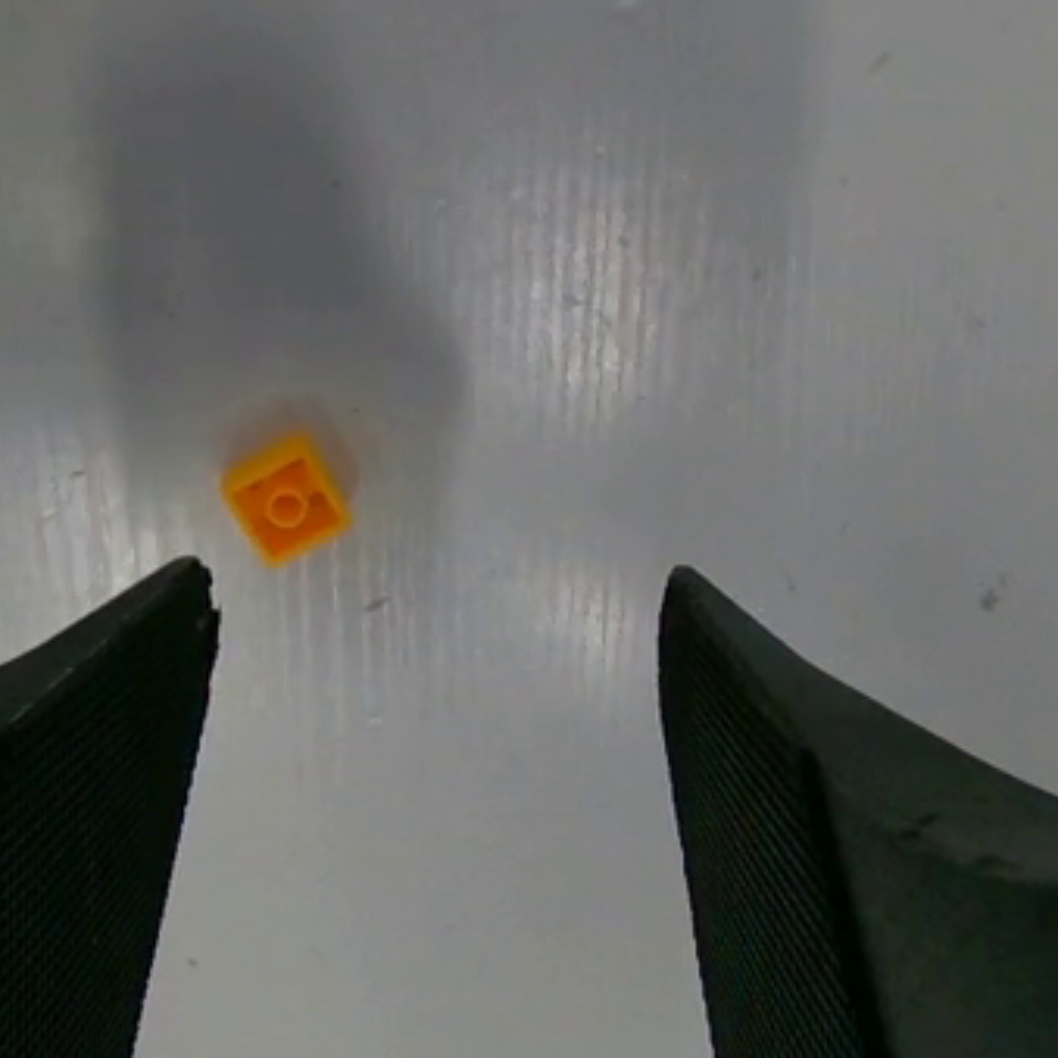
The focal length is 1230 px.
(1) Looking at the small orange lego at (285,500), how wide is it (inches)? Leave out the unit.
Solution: 0.7
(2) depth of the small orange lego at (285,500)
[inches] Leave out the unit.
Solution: 7.9
